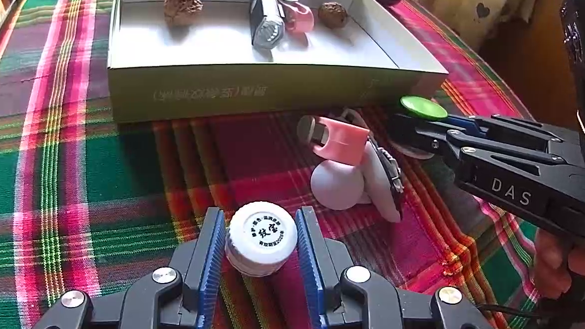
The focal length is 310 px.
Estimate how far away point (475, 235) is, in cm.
15.4
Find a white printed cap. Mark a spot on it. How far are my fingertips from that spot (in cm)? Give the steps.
Where the fingertips would meet: pixel (258, 218), depth ≈ 13.1 cm
White printed cap: pixel (263, 236), depth ≈ 11.1 cm
Forward = object depth - fingertip depth = 11.1 - 13.1 = -2.0 cm
Right of the fingertips ≈ 0.2 cm
Down from the fingertips ≈ 0.2 cm
Total distance = √(forward² + right² + down²) = √((-2.0)² + 0.2² + 0.2²) = 2.0 cm
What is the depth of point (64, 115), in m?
0.145
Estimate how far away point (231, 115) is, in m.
0.173
